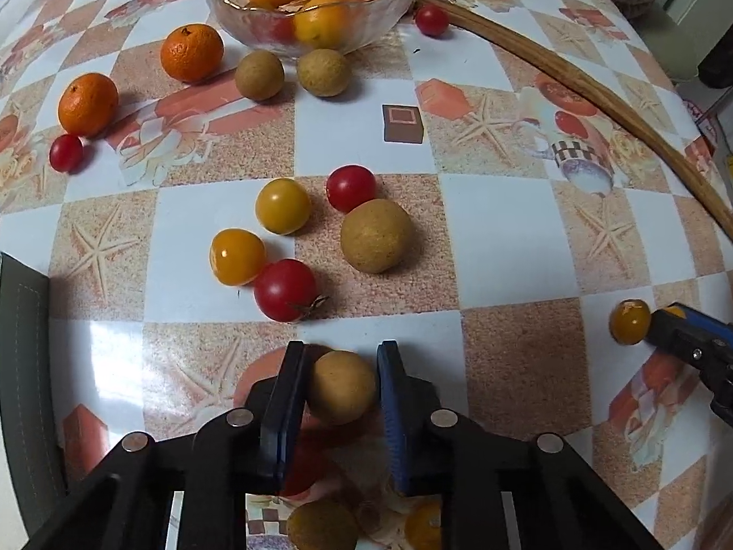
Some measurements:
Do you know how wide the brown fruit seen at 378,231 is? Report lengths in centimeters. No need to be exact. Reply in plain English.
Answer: From the image, the width of the brown fruit seen at 378,231 is estimated at 3cm.
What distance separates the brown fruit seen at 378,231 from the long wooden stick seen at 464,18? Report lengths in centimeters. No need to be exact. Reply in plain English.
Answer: The vector from the brown fruit seen at 378,231 to the long wooden stick seen at 464,18 has a length of 19cm.
